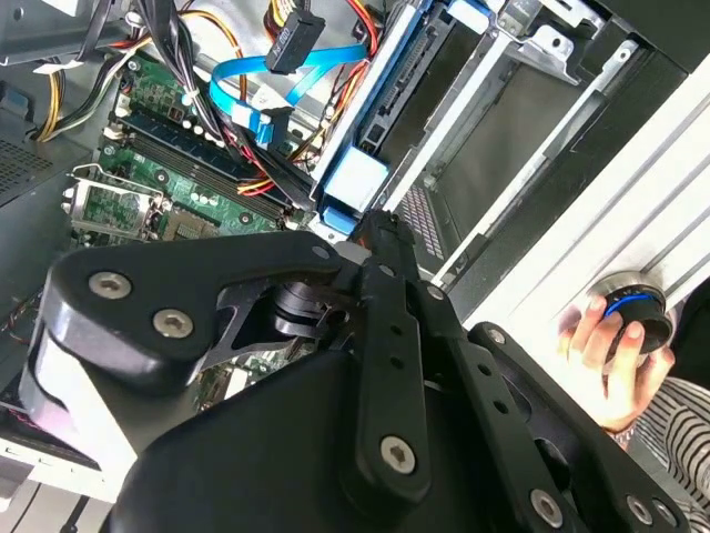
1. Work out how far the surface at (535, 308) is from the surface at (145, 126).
Approximately 38.2 centimeters
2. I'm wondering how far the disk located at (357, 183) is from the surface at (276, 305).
Approximately 11.4 centimeters
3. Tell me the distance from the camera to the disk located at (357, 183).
Approximately 21.0 centimeters
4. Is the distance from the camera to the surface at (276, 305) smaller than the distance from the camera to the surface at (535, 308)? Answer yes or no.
Yes
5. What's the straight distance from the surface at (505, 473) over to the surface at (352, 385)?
Approximately 2.8 centimeters
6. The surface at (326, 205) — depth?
Approximately 22.0 centimeters
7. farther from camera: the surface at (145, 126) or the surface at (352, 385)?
The surface at (145, 126)
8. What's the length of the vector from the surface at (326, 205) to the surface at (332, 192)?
Approximately 0.9 centimeters
